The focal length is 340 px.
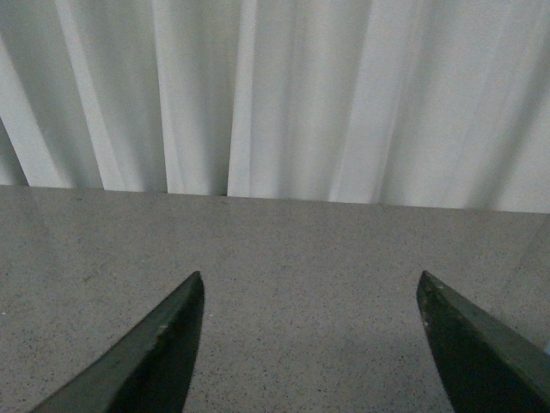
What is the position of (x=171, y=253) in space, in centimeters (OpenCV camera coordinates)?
(-16.3, 6.6, 54.2)

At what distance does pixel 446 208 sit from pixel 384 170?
15.0cm

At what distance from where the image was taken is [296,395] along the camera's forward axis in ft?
1.139

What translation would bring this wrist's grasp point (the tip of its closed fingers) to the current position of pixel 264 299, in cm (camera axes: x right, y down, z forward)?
(-2.3, 9.8, 36.1)

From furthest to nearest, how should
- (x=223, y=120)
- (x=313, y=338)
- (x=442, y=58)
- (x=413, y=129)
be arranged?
1. (x=223, y=120)
2. (x=413, y=129)
3. (x=442, y=58)
4. (x=313, y=338)

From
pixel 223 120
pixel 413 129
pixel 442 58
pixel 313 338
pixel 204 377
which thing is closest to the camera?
pixel 204 377

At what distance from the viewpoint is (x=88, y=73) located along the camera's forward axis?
1.822ft

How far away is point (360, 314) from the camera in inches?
17.47

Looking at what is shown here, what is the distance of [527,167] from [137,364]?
0.758 metres

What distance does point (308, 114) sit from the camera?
616 millimetres

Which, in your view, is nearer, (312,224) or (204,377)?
(204,377)

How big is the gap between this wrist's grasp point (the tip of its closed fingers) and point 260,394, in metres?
0.297

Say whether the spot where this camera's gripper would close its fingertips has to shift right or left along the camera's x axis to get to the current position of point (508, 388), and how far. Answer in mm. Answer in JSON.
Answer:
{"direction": "right", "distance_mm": 37}

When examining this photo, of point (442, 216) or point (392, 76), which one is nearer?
point (392, 76)

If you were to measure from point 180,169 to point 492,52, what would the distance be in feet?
1.848

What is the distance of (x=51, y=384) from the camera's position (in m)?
0.349

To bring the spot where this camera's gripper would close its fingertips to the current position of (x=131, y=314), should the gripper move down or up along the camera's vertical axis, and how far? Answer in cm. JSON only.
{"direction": "down", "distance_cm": 10.8}

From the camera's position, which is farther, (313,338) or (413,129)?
(413,129)

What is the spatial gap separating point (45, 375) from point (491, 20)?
72.9cm

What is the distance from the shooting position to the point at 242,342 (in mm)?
403

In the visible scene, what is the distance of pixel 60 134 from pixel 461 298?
0.765 meters

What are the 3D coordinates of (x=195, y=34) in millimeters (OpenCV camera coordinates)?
(-126, -283, 545)

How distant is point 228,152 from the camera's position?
2.257 ft

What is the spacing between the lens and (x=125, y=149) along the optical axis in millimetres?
659

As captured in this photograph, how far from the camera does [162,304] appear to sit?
0.083 meters

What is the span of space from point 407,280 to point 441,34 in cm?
37.4

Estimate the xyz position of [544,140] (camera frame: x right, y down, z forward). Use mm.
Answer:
(473, -124, 596)
